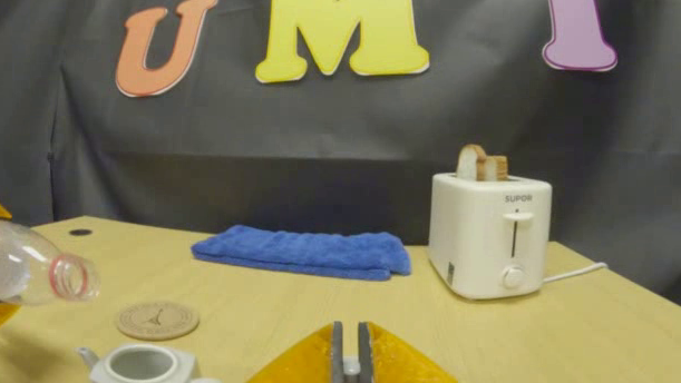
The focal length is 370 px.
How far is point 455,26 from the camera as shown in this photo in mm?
611

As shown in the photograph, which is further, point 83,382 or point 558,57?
point 558,57

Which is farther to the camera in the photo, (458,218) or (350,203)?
(350,203)

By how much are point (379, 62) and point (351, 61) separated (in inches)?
2.23

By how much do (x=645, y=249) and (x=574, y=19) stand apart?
54.3cm

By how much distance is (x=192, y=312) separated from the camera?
0.378 metres

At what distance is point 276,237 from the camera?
0.704 meters

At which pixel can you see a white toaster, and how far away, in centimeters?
[489,232], 41.3 centimeters

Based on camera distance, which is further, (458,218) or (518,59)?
(518,59)

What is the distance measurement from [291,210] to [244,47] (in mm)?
435

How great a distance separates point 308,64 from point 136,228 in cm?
60.1

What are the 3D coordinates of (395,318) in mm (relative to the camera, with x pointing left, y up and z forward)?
(-62, -164, 393)

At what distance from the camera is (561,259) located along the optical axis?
56.2 cm

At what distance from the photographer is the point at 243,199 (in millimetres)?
783

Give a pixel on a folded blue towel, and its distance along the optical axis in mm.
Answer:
(301,252), 619 mm

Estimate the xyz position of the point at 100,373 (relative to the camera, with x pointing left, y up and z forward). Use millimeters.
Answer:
(137, -117, 150)

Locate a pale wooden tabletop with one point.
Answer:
(640, 361)

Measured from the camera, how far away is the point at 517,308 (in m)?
0.391

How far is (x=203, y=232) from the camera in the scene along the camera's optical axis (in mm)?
830

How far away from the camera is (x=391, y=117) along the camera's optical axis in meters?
0.670
